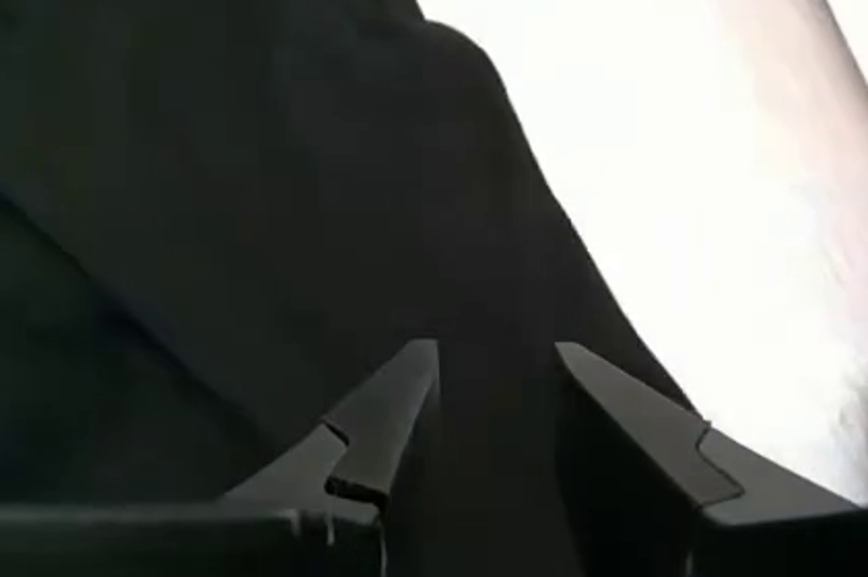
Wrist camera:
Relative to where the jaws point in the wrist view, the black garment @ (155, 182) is 0.6 centimetres up.
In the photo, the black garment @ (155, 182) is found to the left of the gripper.
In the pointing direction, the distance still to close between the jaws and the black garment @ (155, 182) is 9.9 centimetres.
